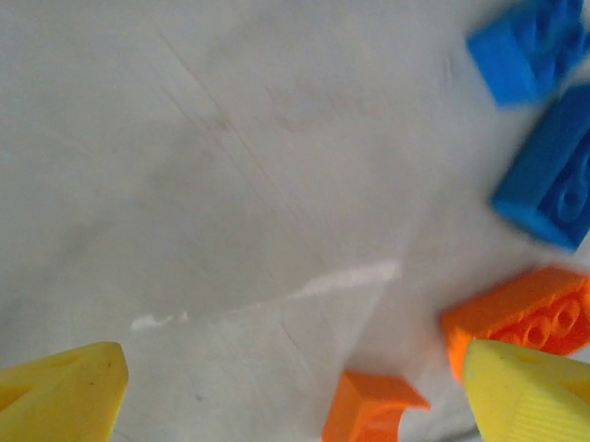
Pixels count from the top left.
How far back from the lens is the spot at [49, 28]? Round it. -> ~0.10 m.
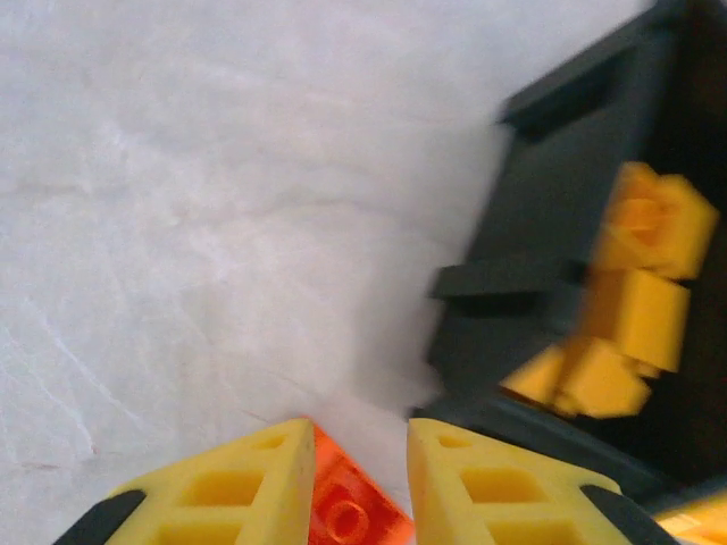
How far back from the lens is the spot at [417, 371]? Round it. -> ~0.19 m.
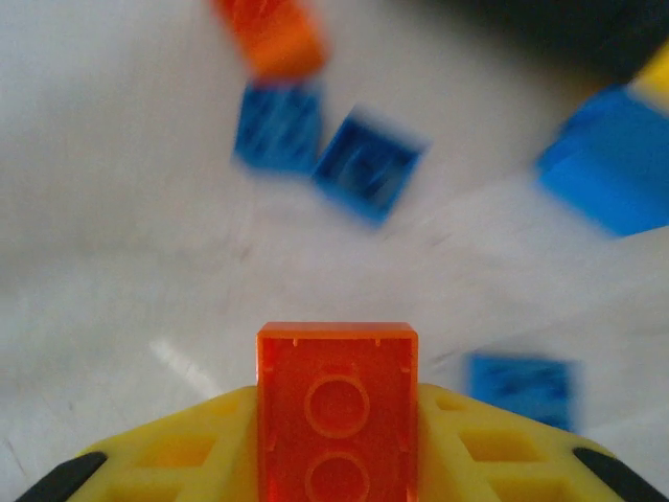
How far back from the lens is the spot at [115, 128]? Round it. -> ~0.19 m.
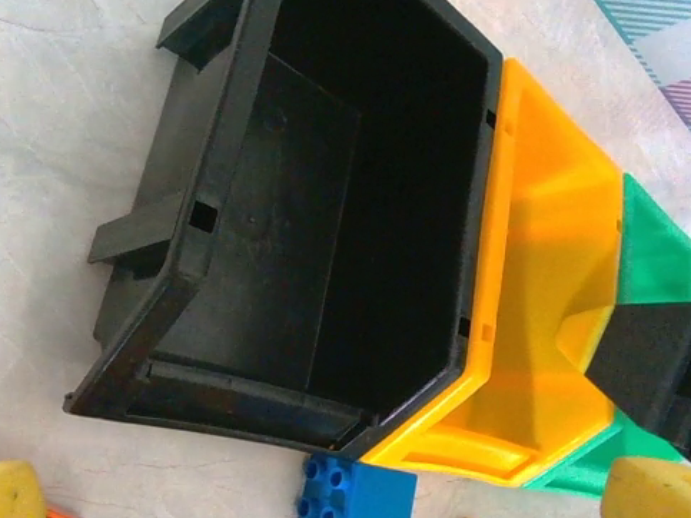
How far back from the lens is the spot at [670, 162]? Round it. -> ~0.61 m.
